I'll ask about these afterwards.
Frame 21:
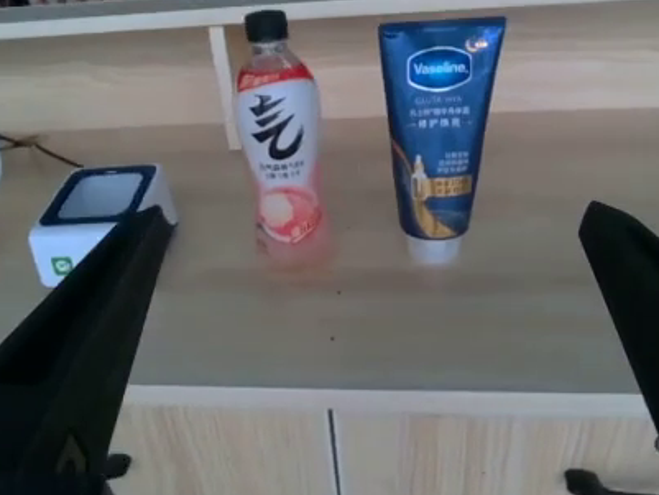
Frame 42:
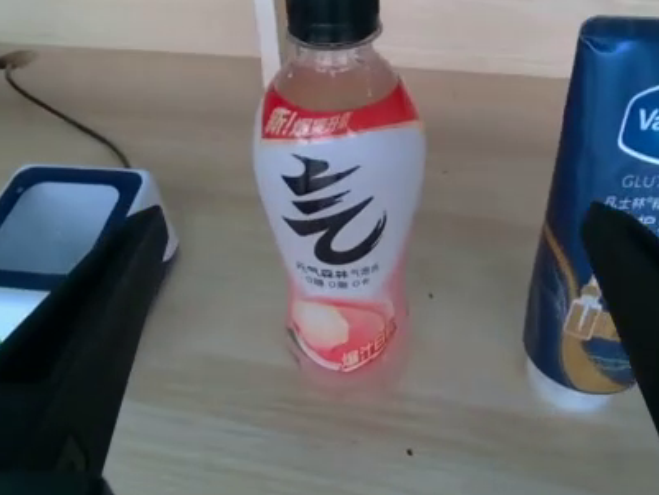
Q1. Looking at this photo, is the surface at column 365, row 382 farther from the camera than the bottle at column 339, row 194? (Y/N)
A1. Y

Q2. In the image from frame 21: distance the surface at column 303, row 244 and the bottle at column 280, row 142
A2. Estimated: 0.090 m.

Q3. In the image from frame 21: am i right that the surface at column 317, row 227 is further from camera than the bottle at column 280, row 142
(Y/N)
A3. Y

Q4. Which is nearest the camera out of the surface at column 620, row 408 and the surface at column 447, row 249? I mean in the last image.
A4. The surface at column 620, row 408 is in front.

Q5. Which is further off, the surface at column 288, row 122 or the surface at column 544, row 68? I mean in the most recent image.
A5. That's the surface at column 544, row 68.

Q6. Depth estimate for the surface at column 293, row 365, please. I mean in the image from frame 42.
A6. It's about 0.299 m away.

